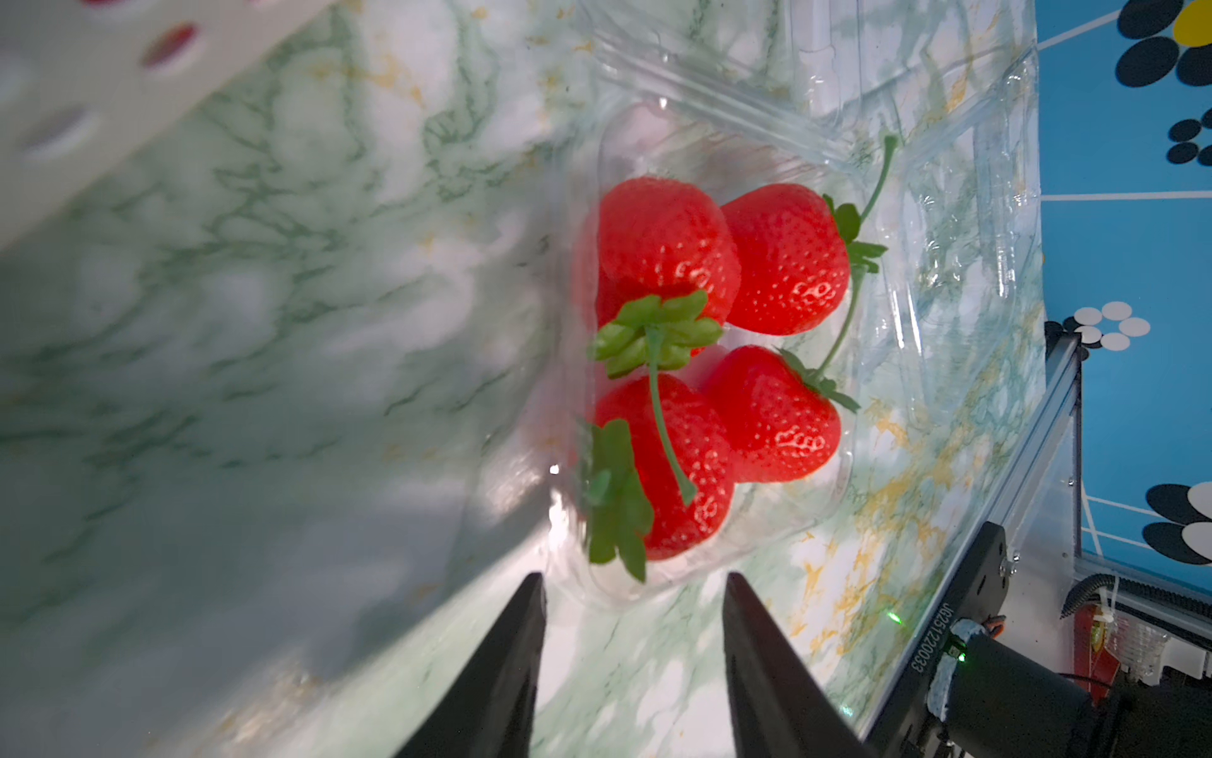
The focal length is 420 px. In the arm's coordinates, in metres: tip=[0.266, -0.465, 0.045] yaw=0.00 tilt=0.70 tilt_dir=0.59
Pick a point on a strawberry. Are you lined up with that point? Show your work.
Strawberry: pixel (780, 419)
Where the gripper would land if lowered vertically: (568, 545)
Gap right in the picture ≈ 0.049 m
Gap up in the picture ≈ 0.032 m
Picture right, in the arm's axes = (cos(yaw), sin(yaw)) = (cos(0.00), sin(0.00)) = (1.000, 0.000)
Picture up, in the arm's axes = (-sin(yaw), cos(yaw)) = (0.000, 1.000)
Move = gap right × picture right + gap up × picture up = 0.049 × (1.000, 0.000) + 0.032 × (0.000, 1.000) = (0.049, 0.032) m
Target = tip + move = (0.266, -0.465) + (0.049, 0.032) = (0.315, -0.433) m
Length of the move = √(0.049² + 0.032²) = 0.059 m
Lined up (within 0.02 m)? 0.059 ≥ 0.02, so no
